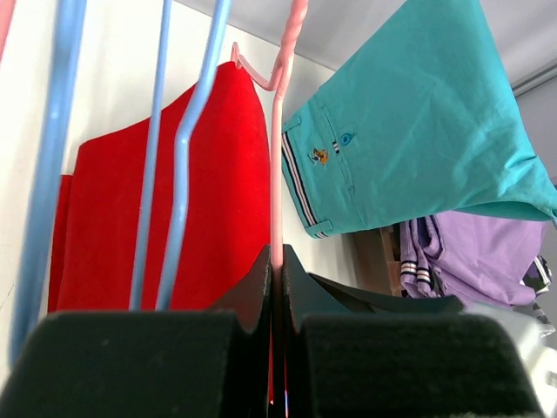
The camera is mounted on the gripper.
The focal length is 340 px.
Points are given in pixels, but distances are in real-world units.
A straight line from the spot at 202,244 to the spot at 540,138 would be 824 millimetres long.
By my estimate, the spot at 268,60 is 593 millimetres from the camera.
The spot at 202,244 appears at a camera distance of 232 millimetres.
